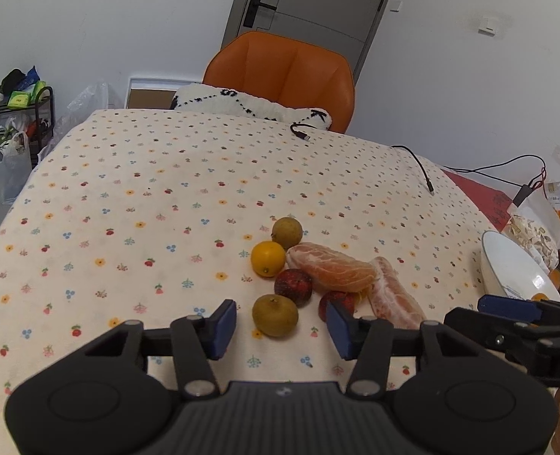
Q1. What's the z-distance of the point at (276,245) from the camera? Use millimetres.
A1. 200mm

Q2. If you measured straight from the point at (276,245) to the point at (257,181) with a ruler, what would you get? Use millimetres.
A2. 125mm

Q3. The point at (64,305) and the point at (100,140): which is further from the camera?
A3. The point at (100,140)

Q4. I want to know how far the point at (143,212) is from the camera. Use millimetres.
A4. 219mm

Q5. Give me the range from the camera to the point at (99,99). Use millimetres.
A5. 1097mm

